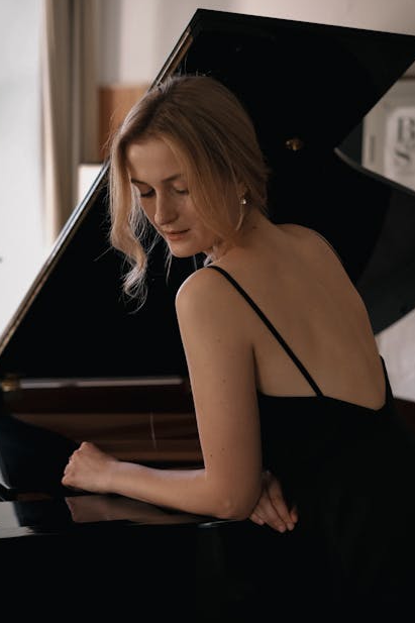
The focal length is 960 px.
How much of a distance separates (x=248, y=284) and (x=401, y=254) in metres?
1.75

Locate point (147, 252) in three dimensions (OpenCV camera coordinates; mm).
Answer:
(-136, -133, 2181)

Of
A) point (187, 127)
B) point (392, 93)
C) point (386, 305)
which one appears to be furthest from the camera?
point (392, 93)

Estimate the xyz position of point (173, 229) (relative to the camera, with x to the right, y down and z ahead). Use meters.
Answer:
(-0.05, -0.12, 1.45)

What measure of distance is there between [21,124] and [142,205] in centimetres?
481

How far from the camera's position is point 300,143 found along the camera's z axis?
2.35 metres

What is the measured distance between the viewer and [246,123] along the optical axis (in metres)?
1.42

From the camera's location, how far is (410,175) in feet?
19.4

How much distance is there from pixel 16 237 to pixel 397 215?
12.1 feet

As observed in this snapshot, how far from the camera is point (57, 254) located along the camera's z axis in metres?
2.29

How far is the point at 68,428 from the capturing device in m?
2.57

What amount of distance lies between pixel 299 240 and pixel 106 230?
875mm

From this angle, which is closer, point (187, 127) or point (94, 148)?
point (187, 127)

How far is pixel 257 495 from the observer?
4.75ft

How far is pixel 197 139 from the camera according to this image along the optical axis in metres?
1.37

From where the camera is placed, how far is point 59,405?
9.60 feet

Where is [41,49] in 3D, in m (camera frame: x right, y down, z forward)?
(-1.02, -1.61, 5.94)

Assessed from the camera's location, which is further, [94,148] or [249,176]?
[94,148]

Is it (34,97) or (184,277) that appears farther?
(34,97)

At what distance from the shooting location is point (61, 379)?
2.80 meters

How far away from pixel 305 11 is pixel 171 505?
198 inches

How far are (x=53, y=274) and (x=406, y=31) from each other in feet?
13.7

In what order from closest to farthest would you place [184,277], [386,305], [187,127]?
1. [187,127]
2. [184,277]
3. [386,305]
